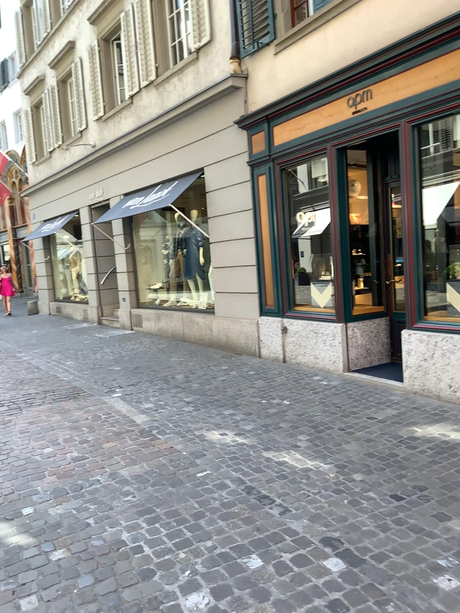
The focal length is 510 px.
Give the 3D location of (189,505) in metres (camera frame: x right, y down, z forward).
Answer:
(-0.26, 1.26, 3.21)

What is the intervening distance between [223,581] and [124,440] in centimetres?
217

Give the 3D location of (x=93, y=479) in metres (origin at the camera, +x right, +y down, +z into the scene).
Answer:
(-0.99, 1.25, 3.67)

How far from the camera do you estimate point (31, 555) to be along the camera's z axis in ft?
9.12

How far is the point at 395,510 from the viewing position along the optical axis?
120 inches

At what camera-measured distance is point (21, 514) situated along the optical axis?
324cm

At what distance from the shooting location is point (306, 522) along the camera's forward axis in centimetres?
295

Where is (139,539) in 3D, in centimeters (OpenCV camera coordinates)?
(-51, 130, 285)

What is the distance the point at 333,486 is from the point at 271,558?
35.9 inches

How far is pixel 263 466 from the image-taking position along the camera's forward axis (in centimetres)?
375

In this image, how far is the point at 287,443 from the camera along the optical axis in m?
4.19

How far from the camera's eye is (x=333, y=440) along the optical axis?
4.19 metres

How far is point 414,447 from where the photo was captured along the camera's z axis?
394 cm

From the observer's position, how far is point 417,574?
2.45 meters
